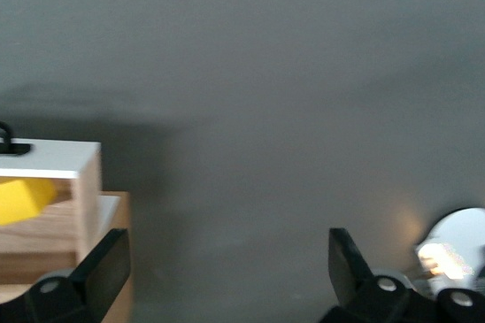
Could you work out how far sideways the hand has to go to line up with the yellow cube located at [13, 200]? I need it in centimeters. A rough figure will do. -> Just about 25 cm to the left.
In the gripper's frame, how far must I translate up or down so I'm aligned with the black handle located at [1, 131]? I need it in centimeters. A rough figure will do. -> Shift 2 cm up.
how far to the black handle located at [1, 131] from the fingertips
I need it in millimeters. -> Estimated at 335 mm.
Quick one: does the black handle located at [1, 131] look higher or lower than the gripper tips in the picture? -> The black handle located at [1, 131] is higher in the picture.
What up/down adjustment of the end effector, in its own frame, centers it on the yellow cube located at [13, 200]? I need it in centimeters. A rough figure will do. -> The gripper should go 6 cm down.
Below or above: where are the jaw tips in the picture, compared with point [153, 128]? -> In the picture, the jaw tips are below point [153, 128].
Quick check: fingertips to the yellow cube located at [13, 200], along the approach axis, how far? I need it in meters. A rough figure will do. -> Close to 0.22 m.
